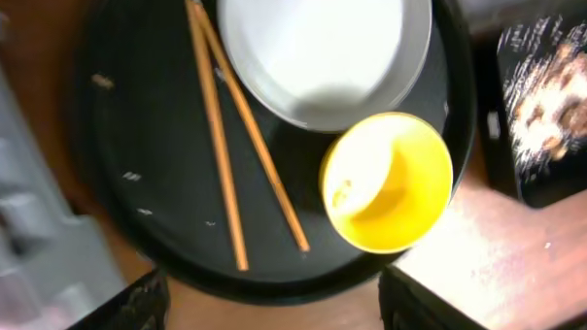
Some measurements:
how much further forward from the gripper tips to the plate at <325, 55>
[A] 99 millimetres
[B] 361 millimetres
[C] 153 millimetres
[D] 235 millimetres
[D] 235 millimetres
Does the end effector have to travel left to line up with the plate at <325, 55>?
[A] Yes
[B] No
[B] No
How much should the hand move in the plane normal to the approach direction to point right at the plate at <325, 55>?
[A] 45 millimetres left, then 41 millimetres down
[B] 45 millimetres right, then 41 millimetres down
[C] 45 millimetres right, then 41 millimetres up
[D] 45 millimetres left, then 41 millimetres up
[C] 45 millimetres right, then 41 millimetres up
